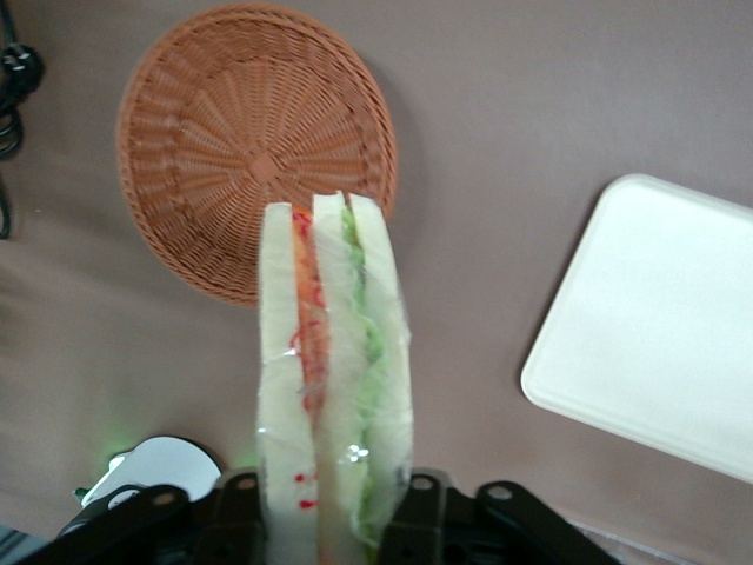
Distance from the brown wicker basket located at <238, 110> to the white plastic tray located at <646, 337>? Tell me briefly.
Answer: About 49.7 cm apart.
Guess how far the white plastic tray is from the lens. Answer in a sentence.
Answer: Its depth is about 48.5 cm.
